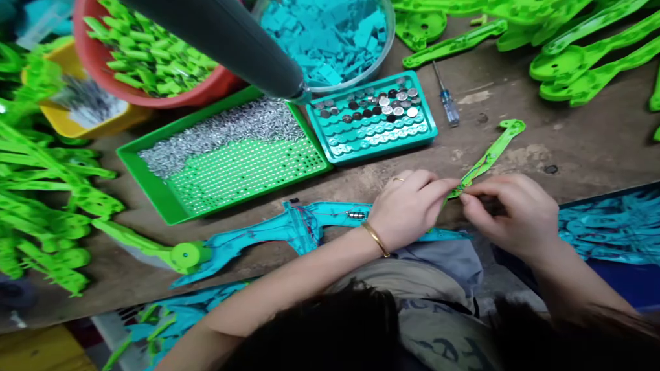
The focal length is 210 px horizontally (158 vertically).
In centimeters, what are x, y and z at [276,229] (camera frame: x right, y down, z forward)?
(-7.1, 8.4, 31.3)

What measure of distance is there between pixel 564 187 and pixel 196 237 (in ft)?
1.74

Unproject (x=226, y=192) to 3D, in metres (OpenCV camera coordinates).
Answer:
(-0.140, 0.016, 0.339)

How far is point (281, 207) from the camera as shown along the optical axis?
1.051 feet

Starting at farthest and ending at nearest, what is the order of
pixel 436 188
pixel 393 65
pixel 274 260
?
pixel 274 260, pixel 393 65, pixel 436 188

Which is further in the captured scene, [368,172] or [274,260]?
[274,260]

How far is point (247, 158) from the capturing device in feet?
1.06

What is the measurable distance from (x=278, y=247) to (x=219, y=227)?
4.08 inches

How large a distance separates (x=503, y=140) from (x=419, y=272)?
28.1cm

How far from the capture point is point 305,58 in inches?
9.62

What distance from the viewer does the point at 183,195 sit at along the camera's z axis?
0.36 meters

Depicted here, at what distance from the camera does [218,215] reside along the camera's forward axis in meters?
0.36

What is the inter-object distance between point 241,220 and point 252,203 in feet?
0.14

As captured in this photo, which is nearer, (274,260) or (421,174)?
(421,174)

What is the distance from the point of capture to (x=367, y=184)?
273 millimetres

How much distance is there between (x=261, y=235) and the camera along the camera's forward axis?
32.0 centimetres

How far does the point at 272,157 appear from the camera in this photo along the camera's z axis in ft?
1.01

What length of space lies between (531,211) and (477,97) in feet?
0.62

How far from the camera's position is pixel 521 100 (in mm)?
206

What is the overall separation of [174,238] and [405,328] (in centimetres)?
38.7

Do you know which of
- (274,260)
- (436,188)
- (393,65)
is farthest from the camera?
(274,260)

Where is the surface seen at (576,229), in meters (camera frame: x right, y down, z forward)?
(0.688, 0.159, 0.413)

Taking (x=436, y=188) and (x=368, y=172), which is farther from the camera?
(x=368, y=172)
